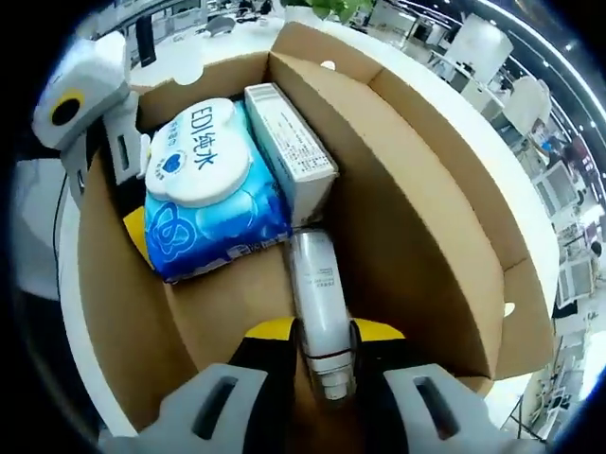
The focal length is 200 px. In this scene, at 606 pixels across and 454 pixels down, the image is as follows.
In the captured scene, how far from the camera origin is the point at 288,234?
0.13m

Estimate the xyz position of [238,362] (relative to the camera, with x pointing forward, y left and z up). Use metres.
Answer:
(0.061, 0.031, -0.051)

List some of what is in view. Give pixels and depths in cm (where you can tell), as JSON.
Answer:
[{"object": "silver bottle", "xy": [315, 284], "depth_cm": 11.0}, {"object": "long white carton", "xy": [288, 147], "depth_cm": 10.7}, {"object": "open cardboard shoe box", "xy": [104, 284]}]

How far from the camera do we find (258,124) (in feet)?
0.39

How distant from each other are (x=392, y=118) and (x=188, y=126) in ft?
0.56

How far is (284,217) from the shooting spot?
0.12 m

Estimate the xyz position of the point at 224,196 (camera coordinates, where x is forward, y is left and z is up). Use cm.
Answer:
(9.7, 5.0, 1.9)

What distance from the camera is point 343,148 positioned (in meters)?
0.10

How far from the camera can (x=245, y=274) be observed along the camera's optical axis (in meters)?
0.14

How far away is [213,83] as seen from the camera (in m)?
0.12

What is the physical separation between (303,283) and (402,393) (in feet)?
0.26

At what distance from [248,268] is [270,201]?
5.9cm

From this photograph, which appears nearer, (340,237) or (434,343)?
(434,343)

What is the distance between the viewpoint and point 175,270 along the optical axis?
9.6 cm

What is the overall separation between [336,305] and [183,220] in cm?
9.9

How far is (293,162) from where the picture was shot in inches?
4.07

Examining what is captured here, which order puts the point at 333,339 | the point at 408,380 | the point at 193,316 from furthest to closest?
1. the point at 193,316
2. the point at 333,339
3. the point at 408,380
